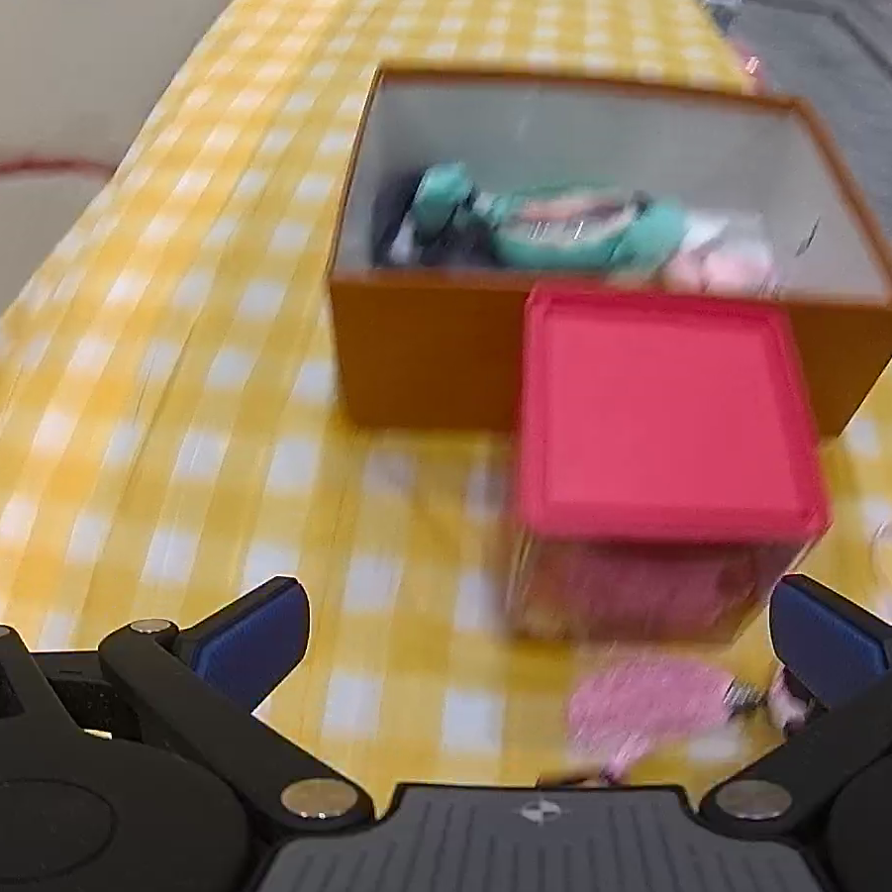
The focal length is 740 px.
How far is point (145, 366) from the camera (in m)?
0.40
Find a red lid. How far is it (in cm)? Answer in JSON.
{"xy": [660, 421], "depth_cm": 27.4}
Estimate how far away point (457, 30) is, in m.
0.70
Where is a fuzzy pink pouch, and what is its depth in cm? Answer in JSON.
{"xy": [645, 703], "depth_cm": 31.0}
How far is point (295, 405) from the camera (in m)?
0.40
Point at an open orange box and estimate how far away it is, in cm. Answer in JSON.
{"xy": [436, 361], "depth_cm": 34.0}
